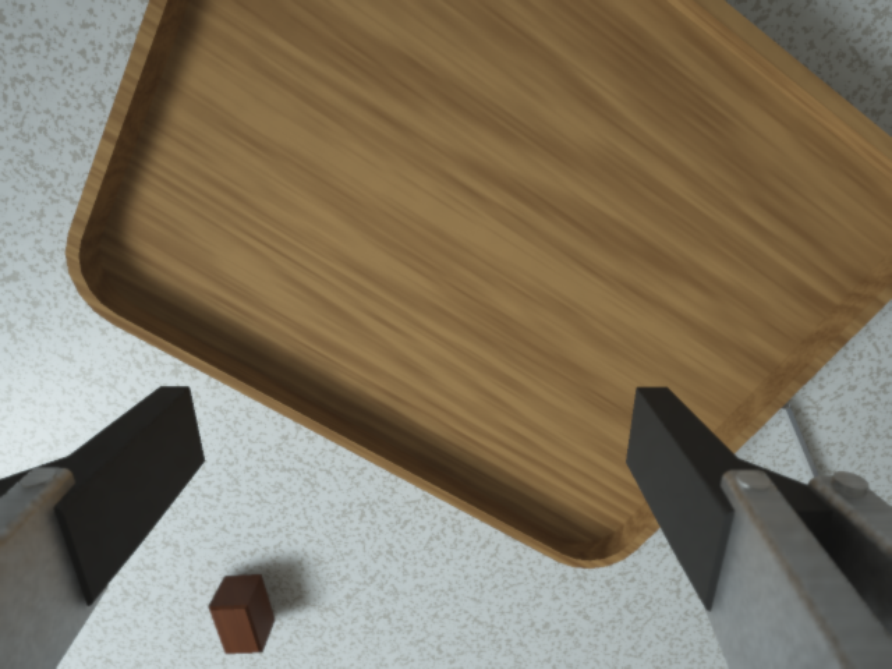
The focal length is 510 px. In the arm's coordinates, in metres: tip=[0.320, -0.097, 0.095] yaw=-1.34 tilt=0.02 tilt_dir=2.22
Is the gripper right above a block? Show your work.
Block: at (241, 613)
Where the gripper would land: (437, 281)
Offset right in the picture ≈ -0.112 m
Offset up in the picture ≈ -0.189 m
Picture right, in the arm's axes = (cos(yaw), sin(yaw)) = (cos(-1.34), sin(-1.34)) = (0.229, -0.973)
Picture up, in the arm's axes = (-sin(yaw), cos(yaw)) = (0.973, 0.229)
Move = offset right * picture right + offset up * picture up = -0.112 * (0.229, -0.973) + (-0.189) * (0.973, 0.229) = (-0.210, 0.066) m
Target = tip + move = (0.320, -0.097) + (-0.210, 0.066) = (0.110, -0.031) m
Distance to move = sqrt((-0.210)^2 + 0.066^2) = 0.220 m
Lined up (within 0.02 m)? 0.220 >= 0.02, so no
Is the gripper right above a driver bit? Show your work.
Driver bit: at (800, 441)
Where the gripper would land: (437, 281)
Offset right in the picture ≈ 0.185 m
Offset up in the picture ≈ -0.083 m
Picture right, in the arm's axes = (cos(yaw), sin(yaw)) = (cos(-1.34), sin(-1.34)) = (0.229, -0.973)
Picture up, in the arm's axes = (-sin(yaw), cos(yaw)) = (0.973, 0.229)
Move = offset right * picture right + offset up * picture up = 0.185 * (0.229, -0.973) + (-0.083) * (0.973, 0.229) = (-0.038, -0.199) m
Target = tip + move = (0.320, -0.097) + (-0.038, -0.199) = (0.282, -0.296) m
Distance to move = sqrt((-0.038)^2 + (-0.199)^2) = 0.203 m
Lined up (within 0.02 m)? 0.203 >= 0.02, so no
